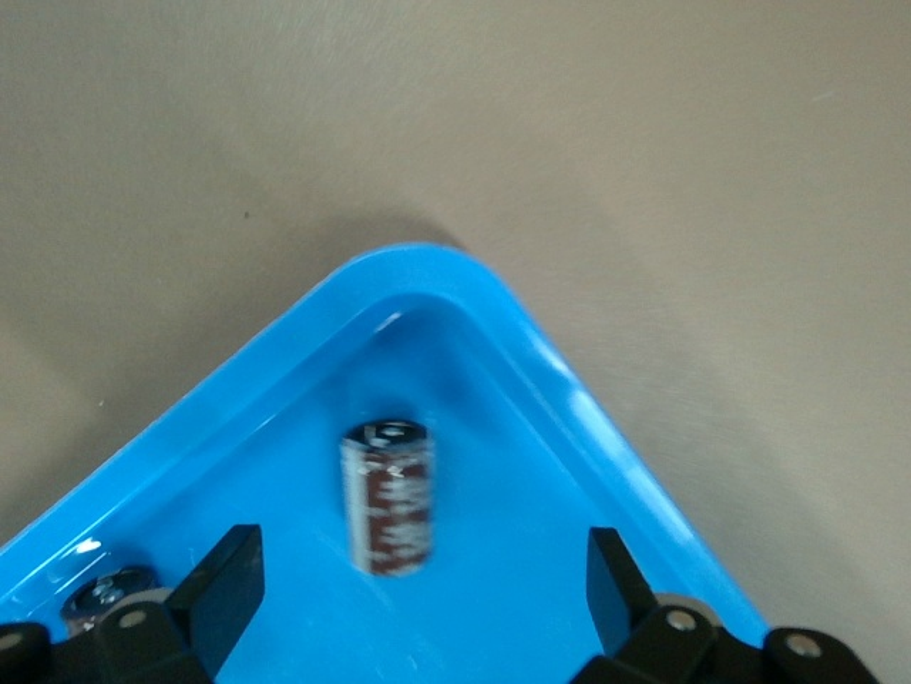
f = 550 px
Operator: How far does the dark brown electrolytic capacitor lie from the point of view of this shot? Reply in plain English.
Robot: The range from the camera to the dark brown electrolytic capacitor is 18cm.
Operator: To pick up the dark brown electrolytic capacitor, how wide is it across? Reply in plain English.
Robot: A grasp on the dark brown electrolytic capacitor requires a jaw opening of about 3cm.
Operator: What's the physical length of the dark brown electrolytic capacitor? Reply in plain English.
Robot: The maximum extent of the dark brown electrolytic capacitor is roughly 5cm.
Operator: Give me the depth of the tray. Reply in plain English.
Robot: In this image, the depth of the tray is roughly 17cm.
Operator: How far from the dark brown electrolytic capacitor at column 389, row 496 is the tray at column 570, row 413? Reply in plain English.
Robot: The dark brown electrolytic capacitor lies at a distance from the tray of about 6cm.
